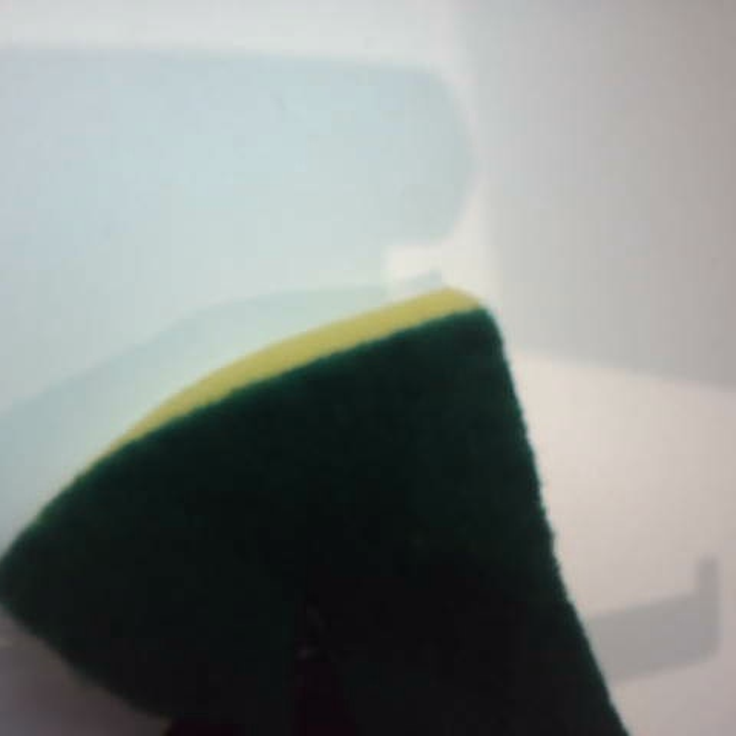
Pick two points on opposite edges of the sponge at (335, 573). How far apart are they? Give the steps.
Physical size: about 5.8 cm
Edges: (64, 659), (541, 508)
Apparent size = sqrt((541 - 64)^2 + (659 - 508)^2) = 500 px
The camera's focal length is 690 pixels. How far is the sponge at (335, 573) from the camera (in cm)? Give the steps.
Distance = focal length * physical size / apparent size = 690 * 5.8 / 500 = 8.0 cm
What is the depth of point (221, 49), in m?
0.103
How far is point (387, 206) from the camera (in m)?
0.111
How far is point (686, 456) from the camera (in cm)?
13.1
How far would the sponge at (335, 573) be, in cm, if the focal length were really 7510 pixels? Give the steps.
Distance = focal length * physical size / apparent size = 7510 * 5.8 / 500 = 87.1 cm
